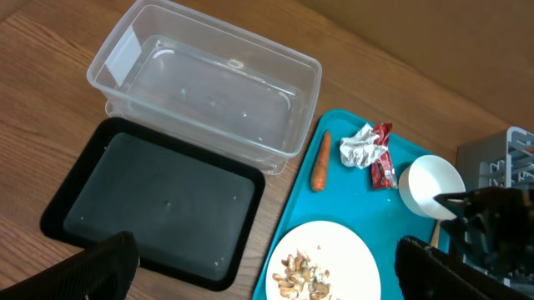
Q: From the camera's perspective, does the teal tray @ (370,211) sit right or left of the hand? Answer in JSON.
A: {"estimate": "right"}
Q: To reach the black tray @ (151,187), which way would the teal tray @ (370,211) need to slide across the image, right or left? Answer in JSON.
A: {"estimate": "left"}
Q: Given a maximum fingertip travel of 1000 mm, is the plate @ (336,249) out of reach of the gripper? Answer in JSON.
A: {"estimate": false}
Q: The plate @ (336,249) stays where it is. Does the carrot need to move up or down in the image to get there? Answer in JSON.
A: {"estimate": "down"}
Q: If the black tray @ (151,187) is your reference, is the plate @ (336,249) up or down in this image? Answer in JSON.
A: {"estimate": "down"}
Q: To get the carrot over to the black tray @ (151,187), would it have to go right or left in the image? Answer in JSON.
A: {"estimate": "left"}
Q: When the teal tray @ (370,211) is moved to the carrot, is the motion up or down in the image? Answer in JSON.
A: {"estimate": "up"}
